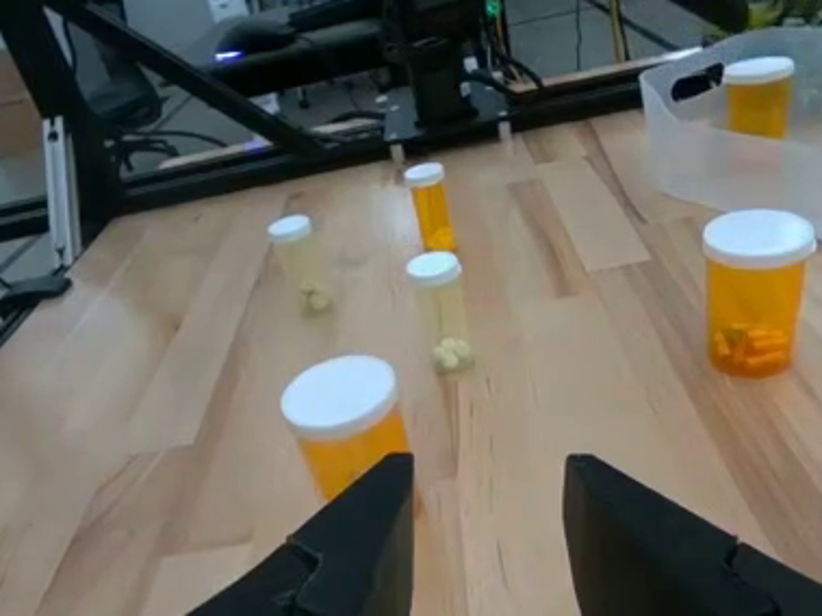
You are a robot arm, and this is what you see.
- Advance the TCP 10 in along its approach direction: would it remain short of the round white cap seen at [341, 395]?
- nope
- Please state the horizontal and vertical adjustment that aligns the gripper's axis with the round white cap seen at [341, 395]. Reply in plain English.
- You'd move 1.8 in to the left and 2.0 in down.
